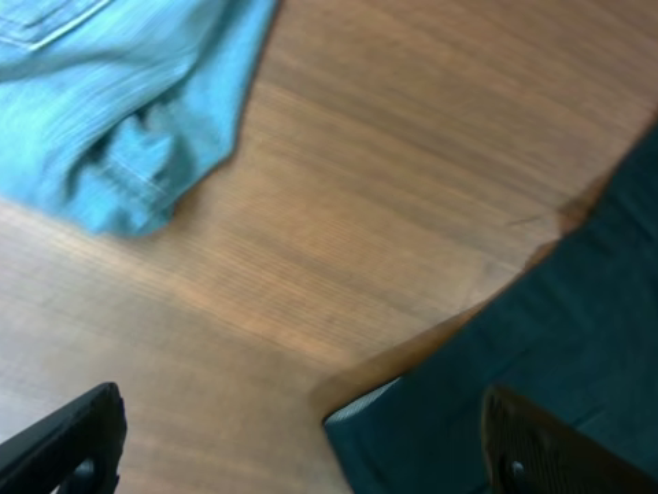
How far away from the viewer does the point at x=352, y=184 sit?
[1] 10 inches [2] 5 inches
1
Give me the range from the camera to the point at x=91, y=55.
[1] 7 inches [2] 3 inches [3] 5 inches
1
How far does the camera sit from the point at x=314, y=432?
[1] 20 inches [2] 10 inches [3] 5 inches [4] 2 inches
2
What distance is the point at x=144, y=468 from the camera at?
[1] 9 inches [2] 5 inches
1
